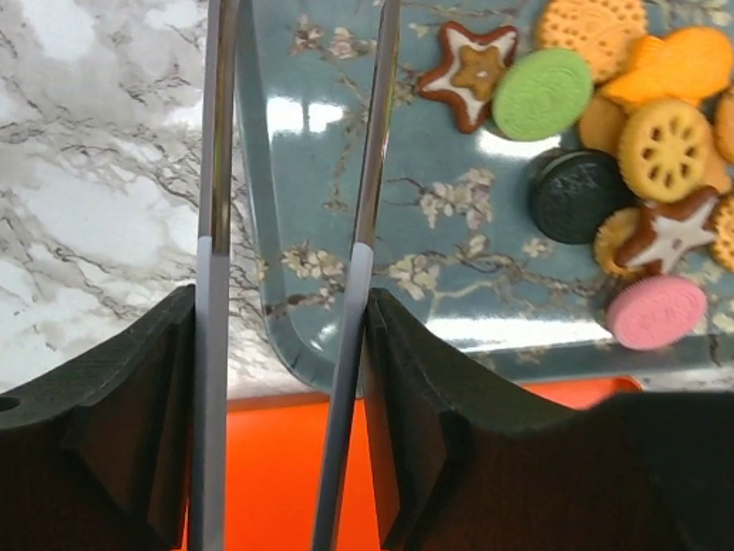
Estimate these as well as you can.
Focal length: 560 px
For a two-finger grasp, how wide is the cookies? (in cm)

2.6

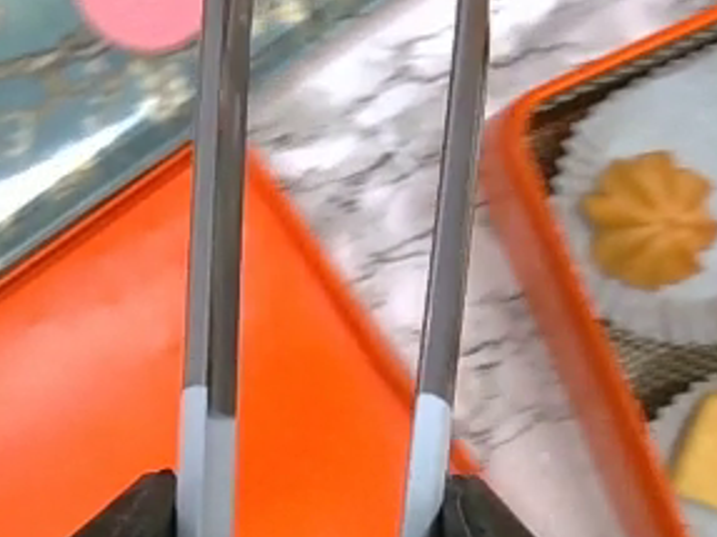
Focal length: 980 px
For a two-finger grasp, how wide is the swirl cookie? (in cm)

3.9

